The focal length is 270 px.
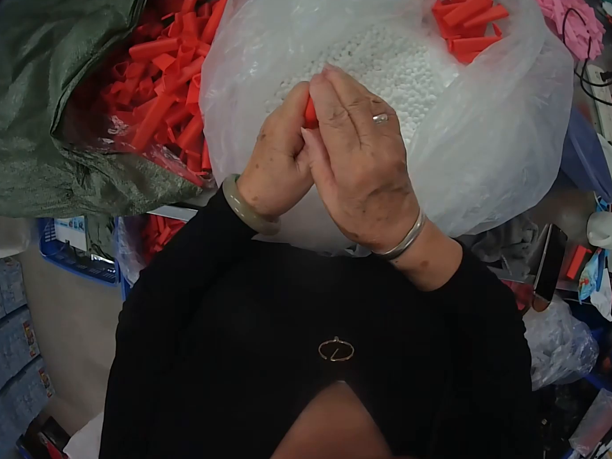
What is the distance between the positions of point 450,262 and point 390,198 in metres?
0.096

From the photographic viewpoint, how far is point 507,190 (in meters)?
0.263

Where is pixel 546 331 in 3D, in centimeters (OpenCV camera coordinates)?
(73.6, 32.1, 55.2)

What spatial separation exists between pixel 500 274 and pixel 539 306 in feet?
0.849

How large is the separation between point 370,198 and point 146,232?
91.1 cm

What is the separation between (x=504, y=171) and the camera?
0.262 meters

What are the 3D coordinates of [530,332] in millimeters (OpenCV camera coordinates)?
(653, 306, 557)

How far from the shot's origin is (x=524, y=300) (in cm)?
53.3

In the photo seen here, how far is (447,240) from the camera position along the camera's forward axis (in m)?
0.231

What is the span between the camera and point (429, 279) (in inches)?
8.95

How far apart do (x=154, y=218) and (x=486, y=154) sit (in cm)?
96.0

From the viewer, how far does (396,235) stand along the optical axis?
0.208m

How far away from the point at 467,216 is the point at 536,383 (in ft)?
2.522

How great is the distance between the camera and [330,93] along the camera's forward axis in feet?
0.574

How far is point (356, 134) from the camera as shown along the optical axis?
0.176 metres

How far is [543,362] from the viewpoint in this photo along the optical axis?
21.71 inches

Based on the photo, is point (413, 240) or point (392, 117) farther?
point (413, 240)

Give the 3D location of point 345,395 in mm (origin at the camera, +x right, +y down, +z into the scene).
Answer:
(25, 118, 167)

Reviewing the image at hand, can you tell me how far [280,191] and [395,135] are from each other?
10.2 centimetres

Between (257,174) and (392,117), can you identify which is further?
(257,174)
